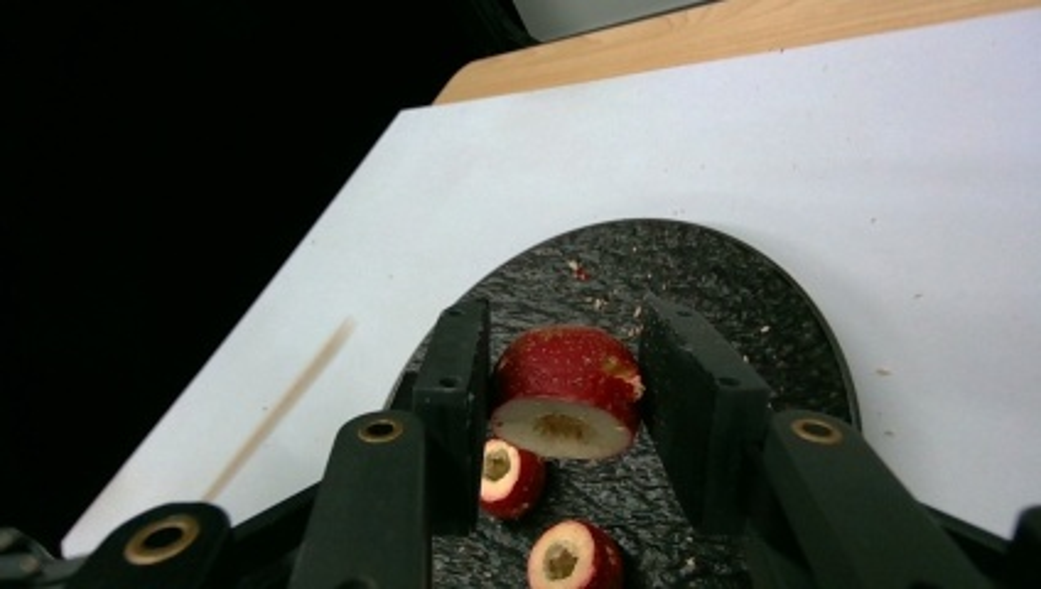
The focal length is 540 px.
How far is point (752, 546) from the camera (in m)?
0.069
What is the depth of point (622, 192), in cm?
29.9
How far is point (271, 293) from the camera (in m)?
0.523
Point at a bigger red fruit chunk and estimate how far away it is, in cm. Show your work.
Pixel: (565, 374)
Edges: (497, 391), (642, 391)
Apparent size = 642 - 497 = 145 px
Actual size ≈ 2.5 cm
Distance = focal length * actual size / apparent size = 540 * 2.5 / 145 = 9.3 cm
